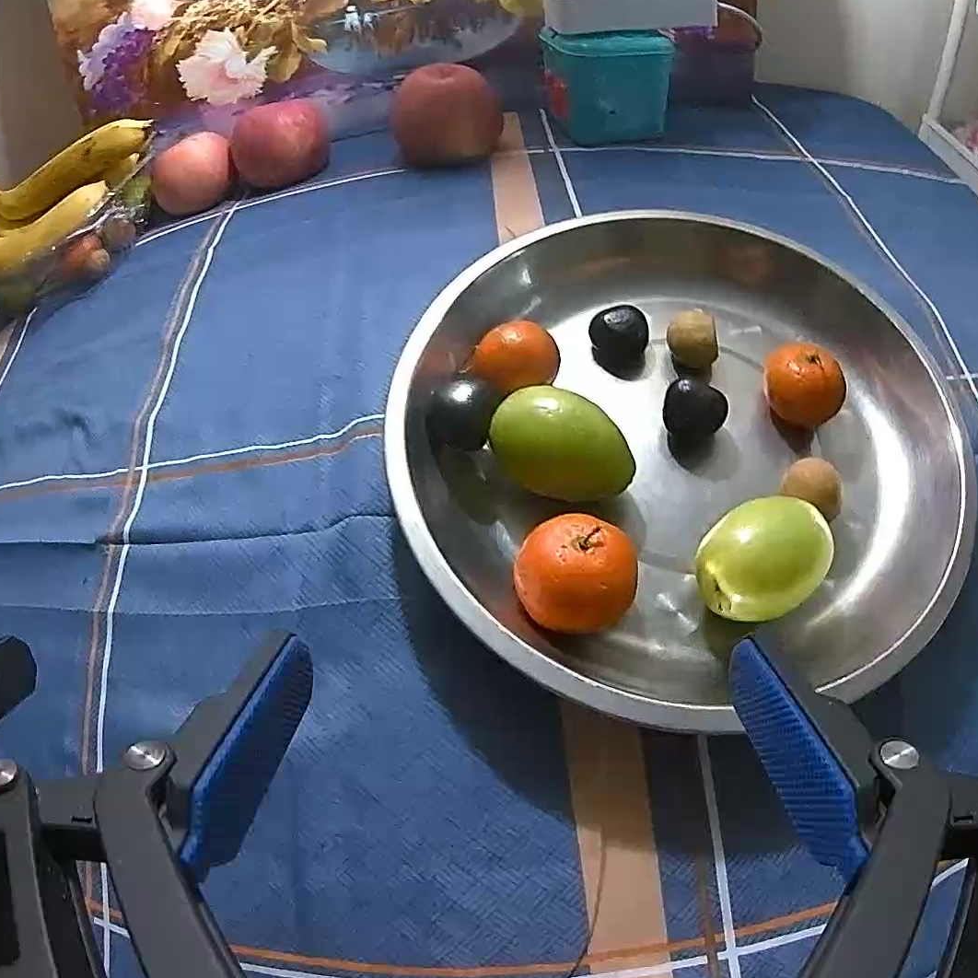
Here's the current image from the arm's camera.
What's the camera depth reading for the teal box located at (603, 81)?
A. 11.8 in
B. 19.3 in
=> A
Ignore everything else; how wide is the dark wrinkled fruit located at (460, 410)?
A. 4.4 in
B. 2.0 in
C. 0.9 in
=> C
